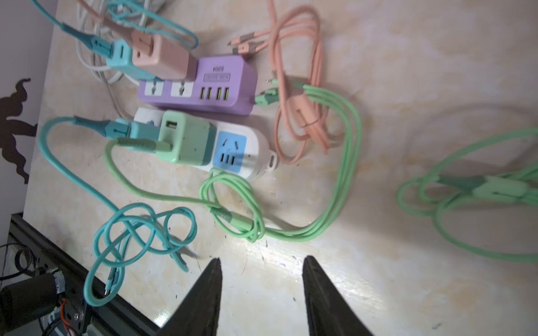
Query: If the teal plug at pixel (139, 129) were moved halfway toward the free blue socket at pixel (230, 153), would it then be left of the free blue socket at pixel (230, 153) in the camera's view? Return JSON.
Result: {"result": "yes"}
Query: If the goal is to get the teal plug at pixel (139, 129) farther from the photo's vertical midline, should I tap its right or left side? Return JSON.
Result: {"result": "right"}
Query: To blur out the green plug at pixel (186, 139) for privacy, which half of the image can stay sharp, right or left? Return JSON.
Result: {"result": "right"}
